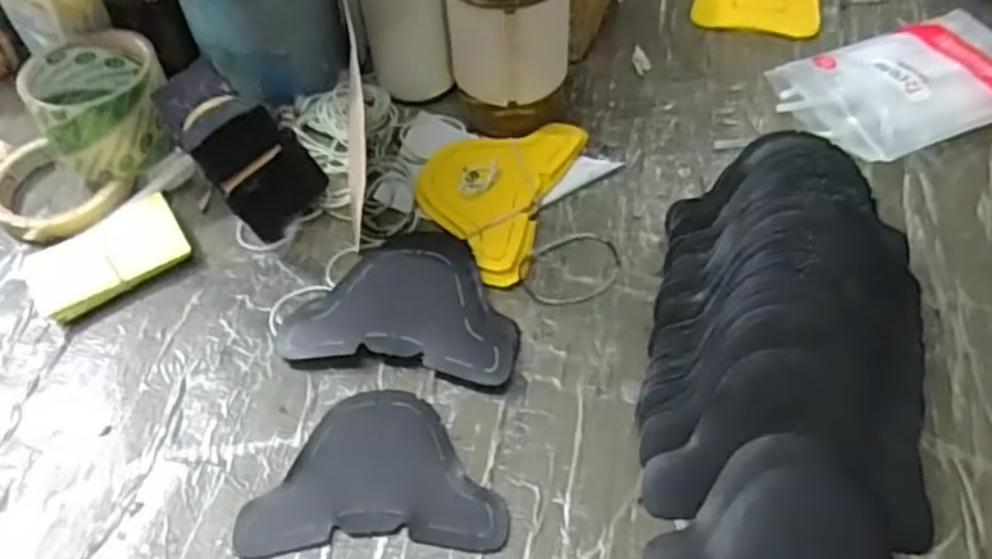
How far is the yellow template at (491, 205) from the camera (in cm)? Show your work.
Endpoints: (565, 123), (491, 287)
Physical size: about 12.1 cm
Size in the image = sqrt((565 - 491)^2 + (287 - 123)^2) = 180 px
Focal length: about 780 px
Depth = focal length * physical size / size in the image = 780 * 12.1 / 180 = 52.4 cm
